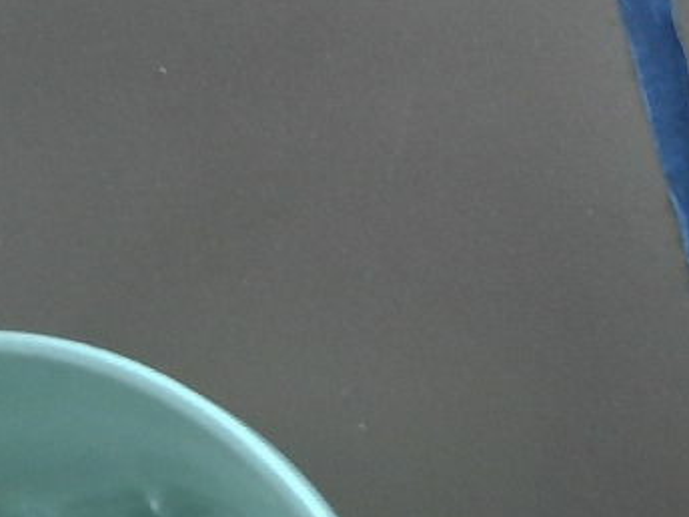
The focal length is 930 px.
### depth from camera for the spot at (351, 503)
Answer in cm. Use a full sentence.
Measured from the camera, the spot at (351, 503) is 18.4 cm away.

### what depth is the spot at (187, 121) at
Answer in cm. Use a full sentence.
The estimated depth of the spot at (187, 121) from the camera is 19.8 cm.

### Please give distance of the spot at (301, 177) from the spot at (319, 57). Answer in cm. Use a full sentence.
The distance from the spot at (301, 177) to the spot at (319, 57) is 2.6 cm.

### For this image, determine the depth of the spot at (319, 57). Answer in cm. Use a full sentence.
The spot at (319, 57) is at a depth of 19.4 cm.

### Does the spot at (301, 177) lie beyond 40 cm of the camera? Return a boolean.
false

### distance camera the spot at (597, 157)
Answer in cm. Use a full sentence.
Relative to the camera, the spot at (597, 157) sits at a depth of 18.1 cm.

